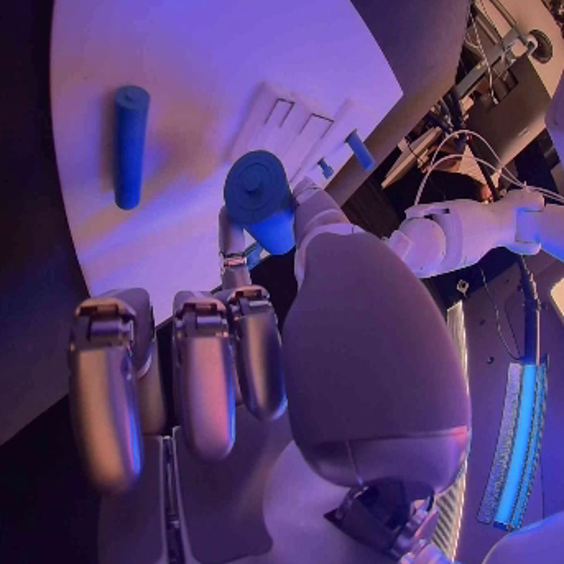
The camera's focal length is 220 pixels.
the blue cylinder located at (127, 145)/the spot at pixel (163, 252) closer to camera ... The blue cylinder located at (127, 145).
